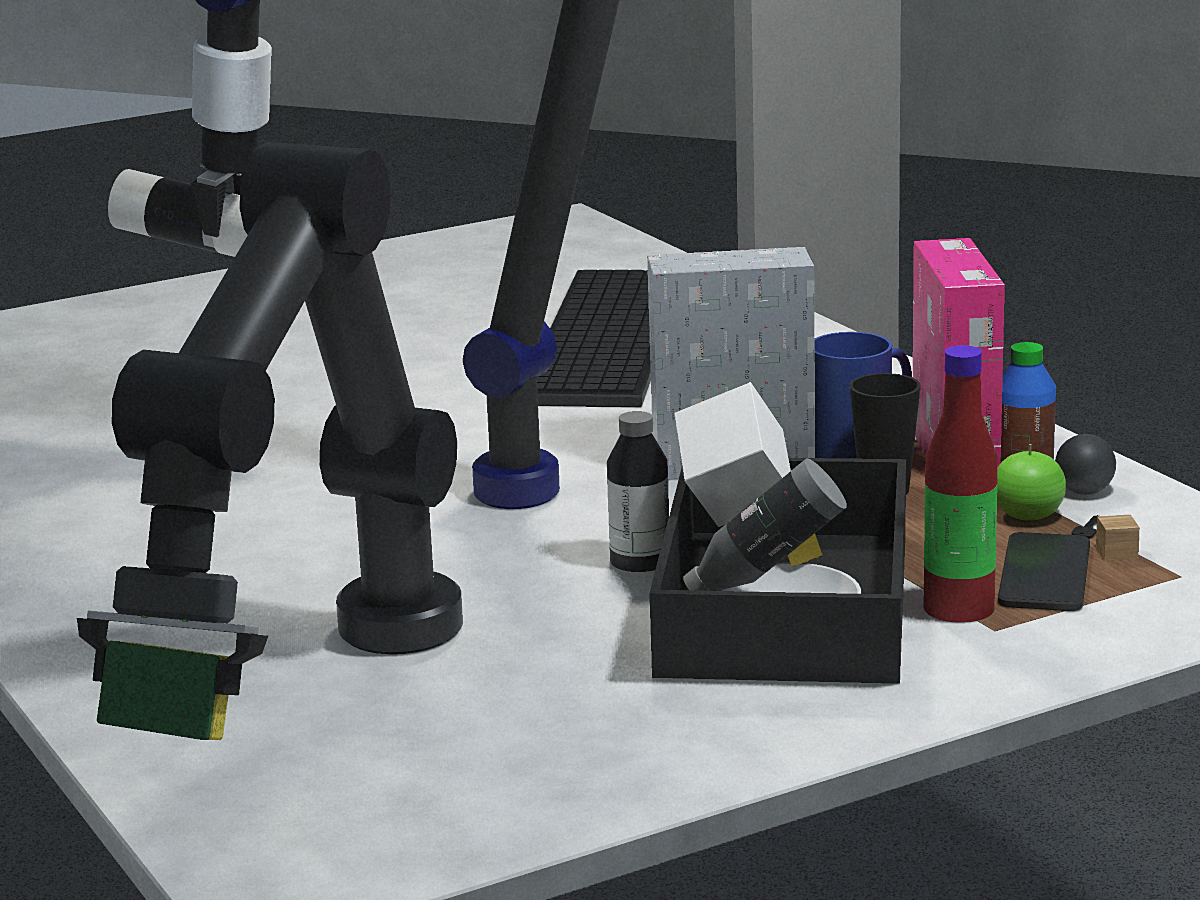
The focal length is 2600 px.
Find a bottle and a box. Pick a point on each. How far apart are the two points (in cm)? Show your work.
Bottle: at (960, 499), depth: about 214.3 cm
Box: at (730, 451), depth: about 220.4 cm
Difference in the image plane: about 19.1 cm
Depth difference = 220.4 - 214.3 = 6.1 cm
Straight-line distance = sqrt(difference in the image plane^2 + depth difference^2) = sqrt(19.1^2 + 6.1^2) = 20.1 cm
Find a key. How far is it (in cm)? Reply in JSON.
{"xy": [1086, 529], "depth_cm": 235.0}
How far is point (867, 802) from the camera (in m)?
3.19
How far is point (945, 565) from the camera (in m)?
2.17
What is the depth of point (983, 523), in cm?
215.5
